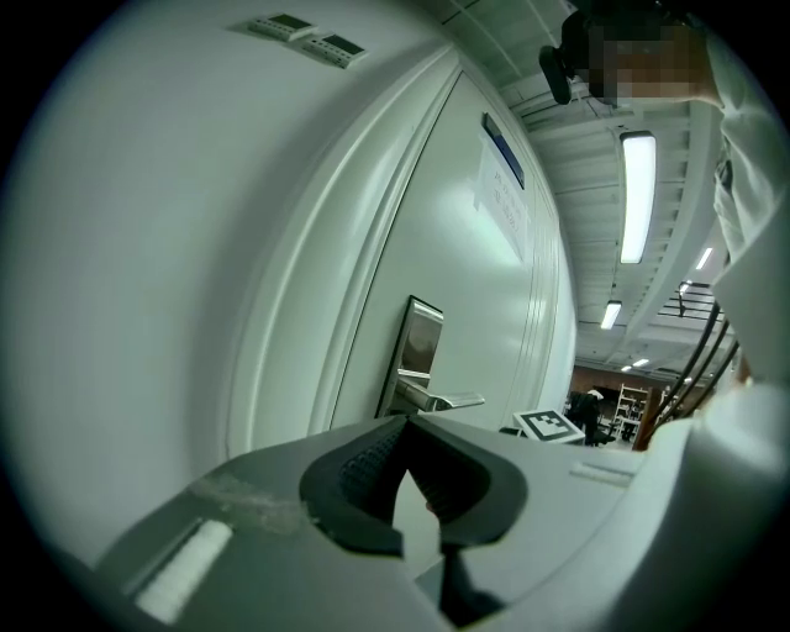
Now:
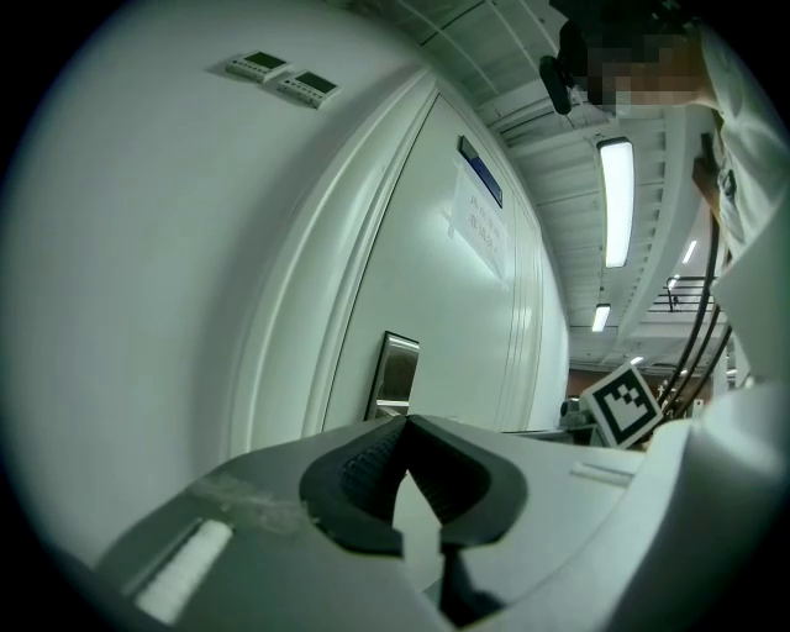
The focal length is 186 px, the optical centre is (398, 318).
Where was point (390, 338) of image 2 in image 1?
[415, 304]
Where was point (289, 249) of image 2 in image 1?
[314, 191]
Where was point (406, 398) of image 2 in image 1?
[428, 370]
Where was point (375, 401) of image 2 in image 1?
[396, 371]
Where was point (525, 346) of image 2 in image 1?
[539, 333]
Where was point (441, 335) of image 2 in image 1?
[464, 308]
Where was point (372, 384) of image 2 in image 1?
[392, 353]
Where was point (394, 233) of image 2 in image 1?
[421, 195]
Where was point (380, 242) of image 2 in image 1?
[407, 201]
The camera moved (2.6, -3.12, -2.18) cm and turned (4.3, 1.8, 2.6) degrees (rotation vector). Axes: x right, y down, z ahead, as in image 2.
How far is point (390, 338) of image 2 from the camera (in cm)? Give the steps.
Match in image 1: (415, 304)
Lens distortion: small
With the camera's turn undone = (415, 304) rotated by (-4.3, -1.8, -2.6) degrees = (409, 317)
Parallax in y = 317 - 338 = -21 px
Pixels from centre = 317 - 318 = -1 px
Depth = (focal length · move down - pixels from centre · move ahead) / parallax = (186 · (-3.12) - (-1) · (-2.18)) / (-21) = (-580.32 - 2.18) / (-21) = -582.5 / (-21) = 27.7 cm
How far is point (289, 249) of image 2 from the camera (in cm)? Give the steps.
Match in image 1: (314, 191)
Lens distortion: too large to triangulate
Depth by eye ≈ 17.2 cm
